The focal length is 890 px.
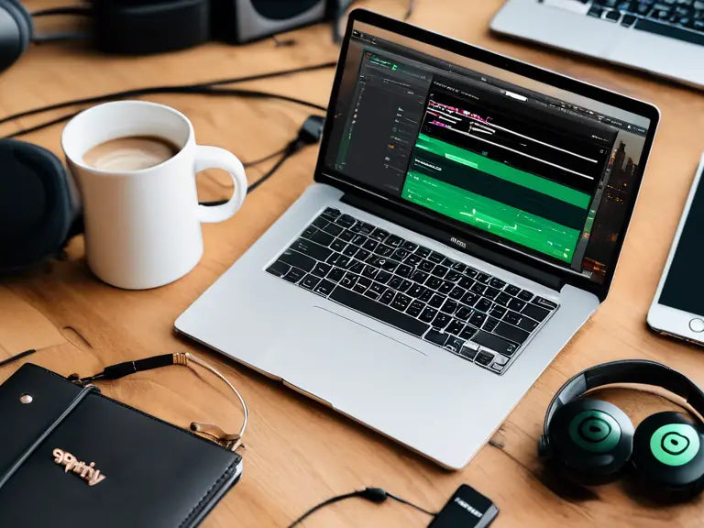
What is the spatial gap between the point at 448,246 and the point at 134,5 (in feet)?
1.71

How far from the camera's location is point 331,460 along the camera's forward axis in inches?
29.5

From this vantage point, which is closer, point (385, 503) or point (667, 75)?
point (385, 503)

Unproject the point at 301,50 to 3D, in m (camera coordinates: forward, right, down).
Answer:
(1.18, -0.07, -0.28)

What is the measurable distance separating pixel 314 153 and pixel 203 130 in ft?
0.46

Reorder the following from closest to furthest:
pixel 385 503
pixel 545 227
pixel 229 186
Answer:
pixel 385 503
pixel 545 227
pixel 229 186

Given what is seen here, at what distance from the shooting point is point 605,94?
790 millimetres

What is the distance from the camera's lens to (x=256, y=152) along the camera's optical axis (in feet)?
3.41

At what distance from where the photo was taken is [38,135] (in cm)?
104

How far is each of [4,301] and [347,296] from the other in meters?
0.34

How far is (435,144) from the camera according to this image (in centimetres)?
88

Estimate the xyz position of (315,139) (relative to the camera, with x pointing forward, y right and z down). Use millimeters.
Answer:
(1046, -43, -147)

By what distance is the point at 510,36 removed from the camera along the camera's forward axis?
1194 millimetres

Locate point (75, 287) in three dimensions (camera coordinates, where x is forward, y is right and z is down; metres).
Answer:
(0.88, -0.28, 0.02)

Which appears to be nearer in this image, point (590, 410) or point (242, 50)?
point (590, 410)

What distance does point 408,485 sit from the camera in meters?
0.73

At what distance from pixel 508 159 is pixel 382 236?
15 cm

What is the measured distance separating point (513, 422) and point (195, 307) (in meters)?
0.32

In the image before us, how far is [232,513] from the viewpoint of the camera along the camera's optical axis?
2.33ft

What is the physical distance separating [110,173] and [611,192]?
45 centimetres

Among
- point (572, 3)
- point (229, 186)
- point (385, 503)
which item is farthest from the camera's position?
point (572, 3)

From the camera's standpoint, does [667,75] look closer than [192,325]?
No

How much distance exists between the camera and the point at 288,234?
3.03ft
